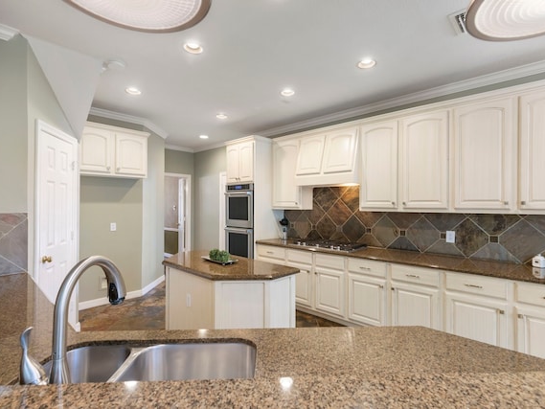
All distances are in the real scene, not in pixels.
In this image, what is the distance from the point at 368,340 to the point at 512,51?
267 cm

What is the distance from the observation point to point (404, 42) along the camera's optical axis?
222 cm

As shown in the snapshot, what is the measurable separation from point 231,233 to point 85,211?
198cm

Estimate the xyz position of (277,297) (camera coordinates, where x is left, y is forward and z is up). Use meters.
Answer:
(-0.04, 2.33, -0.74)

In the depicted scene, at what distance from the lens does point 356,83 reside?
117 inches

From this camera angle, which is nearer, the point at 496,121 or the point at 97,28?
the point at 97,28

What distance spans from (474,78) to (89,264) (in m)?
3.45

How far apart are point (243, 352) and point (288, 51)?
224 centimetres

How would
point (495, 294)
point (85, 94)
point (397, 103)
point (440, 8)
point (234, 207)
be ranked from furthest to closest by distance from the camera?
point (234, 207), point (397, 103), point (85, 94), point (495, 294), point (440, 8)

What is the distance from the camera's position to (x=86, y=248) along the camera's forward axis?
3.89 meters

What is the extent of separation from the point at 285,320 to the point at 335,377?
1.97 metres

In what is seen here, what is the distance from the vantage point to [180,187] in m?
6.82

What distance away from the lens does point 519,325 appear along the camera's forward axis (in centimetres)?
222

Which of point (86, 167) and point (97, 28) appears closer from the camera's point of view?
point (97, 28)

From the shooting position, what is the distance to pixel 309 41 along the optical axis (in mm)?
2229

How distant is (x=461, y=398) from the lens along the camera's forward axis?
0.49m

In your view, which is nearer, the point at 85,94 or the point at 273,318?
the point at 273,318

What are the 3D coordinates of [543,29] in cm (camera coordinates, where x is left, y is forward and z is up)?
(-152, 160, 98)

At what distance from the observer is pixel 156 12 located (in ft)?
4.99

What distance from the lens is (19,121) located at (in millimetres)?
2112

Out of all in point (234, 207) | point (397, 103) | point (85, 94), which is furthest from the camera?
point (234, 207)

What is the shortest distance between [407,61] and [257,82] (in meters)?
1.42

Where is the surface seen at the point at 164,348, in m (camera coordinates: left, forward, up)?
(0.39, 1.06, -0.52)
